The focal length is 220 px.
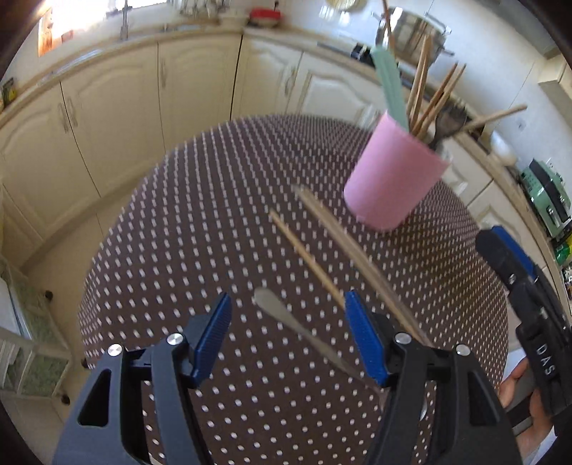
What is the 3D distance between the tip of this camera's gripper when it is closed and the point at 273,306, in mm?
44

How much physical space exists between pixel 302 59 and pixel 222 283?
0.897 meters

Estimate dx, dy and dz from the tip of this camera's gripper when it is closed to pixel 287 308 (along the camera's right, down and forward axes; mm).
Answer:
(0, 20, 40)

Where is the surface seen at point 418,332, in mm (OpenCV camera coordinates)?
(133, 94, 181)

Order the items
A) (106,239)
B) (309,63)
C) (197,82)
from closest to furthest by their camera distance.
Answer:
(106,239), (309,63), (197,82)

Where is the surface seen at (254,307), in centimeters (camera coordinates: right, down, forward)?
(-2.6, 5.3, 16.5)

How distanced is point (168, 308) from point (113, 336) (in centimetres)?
5.6

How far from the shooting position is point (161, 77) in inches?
24.99

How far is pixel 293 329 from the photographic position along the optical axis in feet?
0.533

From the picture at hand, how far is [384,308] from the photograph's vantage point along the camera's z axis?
19.0 cm

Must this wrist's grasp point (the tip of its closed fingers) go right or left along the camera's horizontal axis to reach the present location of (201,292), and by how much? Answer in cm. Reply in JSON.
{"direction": "left", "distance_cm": 6.8}

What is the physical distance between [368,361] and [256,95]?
3.832 feet

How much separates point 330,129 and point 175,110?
0.910 m

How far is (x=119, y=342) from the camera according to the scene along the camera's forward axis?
0.389 ft

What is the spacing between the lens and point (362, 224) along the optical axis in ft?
0.780

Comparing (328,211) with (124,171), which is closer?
(328,211)

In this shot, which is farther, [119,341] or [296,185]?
[296,185]

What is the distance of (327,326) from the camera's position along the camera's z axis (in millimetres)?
169

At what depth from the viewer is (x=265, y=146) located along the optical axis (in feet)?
0.891

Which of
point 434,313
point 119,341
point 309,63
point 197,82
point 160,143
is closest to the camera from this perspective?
point 119,341

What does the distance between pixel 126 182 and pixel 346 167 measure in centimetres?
113.6

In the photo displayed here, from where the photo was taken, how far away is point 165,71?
2.047 feet

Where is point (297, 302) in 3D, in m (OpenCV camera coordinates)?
(0.008, 0.051, 0.176)

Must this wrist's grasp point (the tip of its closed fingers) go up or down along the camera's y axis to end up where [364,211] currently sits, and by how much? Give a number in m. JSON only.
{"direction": "up", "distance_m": 0.065}

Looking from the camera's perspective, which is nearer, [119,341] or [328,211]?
[119,341]

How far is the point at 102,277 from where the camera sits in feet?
0.455

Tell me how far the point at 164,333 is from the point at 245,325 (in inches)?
2.49
